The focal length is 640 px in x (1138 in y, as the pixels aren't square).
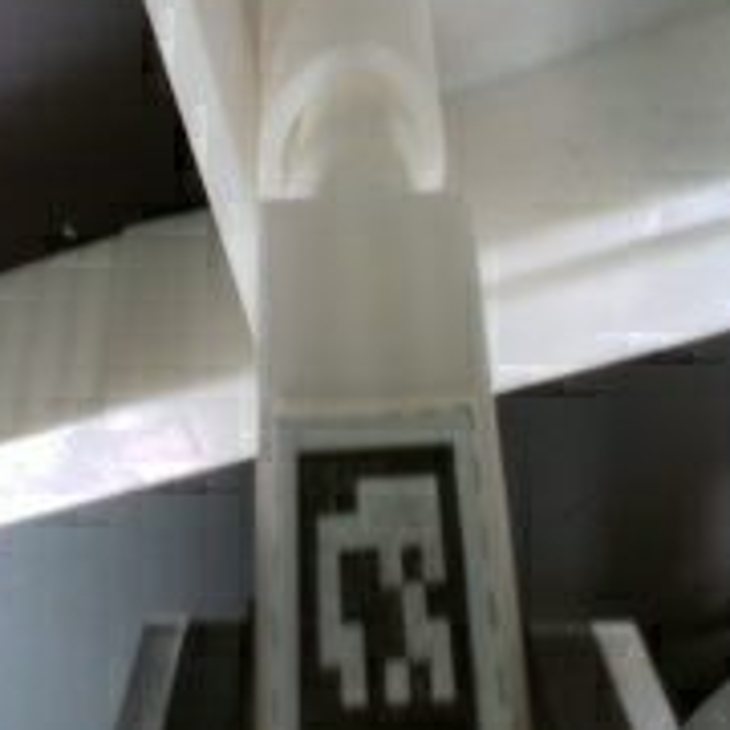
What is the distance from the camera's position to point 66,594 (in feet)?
0.848

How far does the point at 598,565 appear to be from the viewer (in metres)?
0.282

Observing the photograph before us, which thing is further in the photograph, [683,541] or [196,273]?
[683,541]

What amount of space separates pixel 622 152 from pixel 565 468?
117 millimetres

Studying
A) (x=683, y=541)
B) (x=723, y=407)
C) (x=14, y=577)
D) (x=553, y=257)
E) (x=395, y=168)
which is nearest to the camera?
(x=395, y=168)

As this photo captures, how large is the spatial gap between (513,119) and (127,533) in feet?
0.552

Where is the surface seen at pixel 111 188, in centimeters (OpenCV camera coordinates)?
(-6.1, -2.4, 15.2)

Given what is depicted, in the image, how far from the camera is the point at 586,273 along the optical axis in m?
0.135

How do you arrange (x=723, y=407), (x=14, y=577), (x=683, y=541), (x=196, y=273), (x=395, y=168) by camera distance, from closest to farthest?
(x=395, y=168) → (x=196, y=273) → (x=723, y=407) → (x=14, y=577) → (x=683, y=541)

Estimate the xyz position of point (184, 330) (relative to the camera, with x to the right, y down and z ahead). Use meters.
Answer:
(-0.042, -0.005, 0.148)

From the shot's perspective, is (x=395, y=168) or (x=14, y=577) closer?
(x=395, y=168)

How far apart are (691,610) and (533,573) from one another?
0.300ft

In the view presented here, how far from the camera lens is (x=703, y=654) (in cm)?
34.5

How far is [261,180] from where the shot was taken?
114 millimetres

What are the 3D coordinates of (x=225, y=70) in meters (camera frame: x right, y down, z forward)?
(-0.023, -0.028, 0.106)

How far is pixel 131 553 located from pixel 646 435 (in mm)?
191

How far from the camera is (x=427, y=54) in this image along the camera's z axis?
0.360ft

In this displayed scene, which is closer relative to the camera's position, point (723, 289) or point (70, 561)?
point (723, 289)

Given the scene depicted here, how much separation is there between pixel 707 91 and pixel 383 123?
7.8cm

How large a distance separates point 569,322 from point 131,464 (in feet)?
0.339

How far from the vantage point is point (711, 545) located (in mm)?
280

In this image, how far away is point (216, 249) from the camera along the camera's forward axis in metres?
0.154

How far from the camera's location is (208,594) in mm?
269
